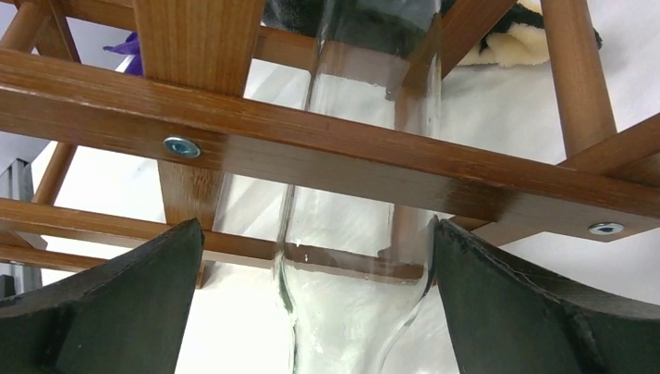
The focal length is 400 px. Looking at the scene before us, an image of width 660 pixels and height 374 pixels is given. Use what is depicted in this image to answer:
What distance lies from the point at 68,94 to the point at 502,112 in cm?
20.6

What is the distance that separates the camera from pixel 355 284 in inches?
4.37

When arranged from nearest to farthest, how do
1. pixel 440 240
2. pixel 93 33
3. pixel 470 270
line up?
pixel 470 270 < pixel 440 240 < pixel 93 33

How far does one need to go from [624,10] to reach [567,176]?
0.178m

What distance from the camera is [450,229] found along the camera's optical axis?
0.431 feet

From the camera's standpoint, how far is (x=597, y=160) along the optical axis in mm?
96

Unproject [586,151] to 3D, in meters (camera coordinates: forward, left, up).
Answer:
(0.099, -0.063, 0.009)

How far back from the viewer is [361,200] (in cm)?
11.3

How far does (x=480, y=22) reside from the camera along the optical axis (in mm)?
184

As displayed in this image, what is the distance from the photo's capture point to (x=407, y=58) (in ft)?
0.457

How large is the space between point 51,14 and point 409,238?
0.209 m

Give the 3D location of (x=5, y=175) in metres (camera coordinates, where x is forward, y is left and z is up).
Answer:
(0.536, 0.449, 0.016)

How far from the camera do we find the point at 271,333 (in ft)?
0.763

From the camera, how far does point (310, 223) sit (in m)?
0.112

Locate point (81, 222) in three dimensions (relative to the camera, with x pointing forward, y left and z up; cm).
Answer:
(16.0, 10.2, -1.5)

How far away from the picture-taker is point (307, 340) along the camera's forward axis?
0.379 feet

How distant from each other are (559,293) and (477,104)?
0.168 metres

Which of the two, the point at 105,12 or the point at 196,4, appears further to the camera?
the point at 105,12

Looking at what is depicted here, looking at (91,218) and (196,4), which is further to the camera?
(91,218)

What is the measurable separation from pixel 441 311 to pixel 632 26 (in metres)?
0.174

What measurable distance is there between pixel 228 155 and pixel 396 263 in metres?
0.056

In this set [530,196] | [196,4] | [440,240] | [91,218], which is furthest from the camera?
[91,218]

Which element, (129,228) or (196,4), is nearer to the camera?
(196,4)
